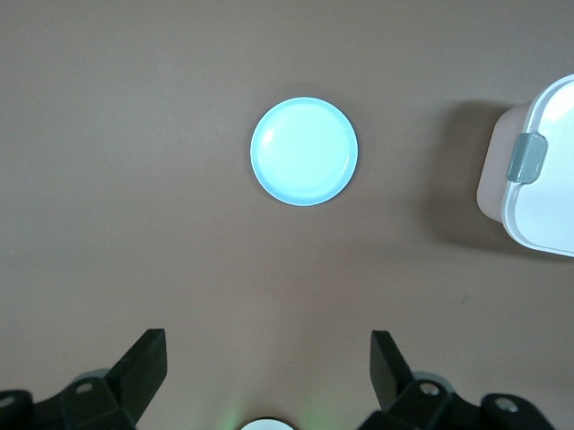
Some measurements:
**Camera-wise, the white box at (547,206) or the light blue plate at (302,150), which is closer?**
white box

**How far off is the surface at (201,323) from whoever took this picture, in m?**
0.689

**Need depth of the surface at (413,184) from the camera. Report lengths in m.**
0.623

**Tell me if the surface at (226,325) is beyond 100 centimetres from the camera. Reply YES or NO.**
NO.

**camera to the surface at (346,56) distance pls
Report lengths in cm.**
58.7

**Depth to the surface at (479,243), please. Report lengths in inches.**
25.1

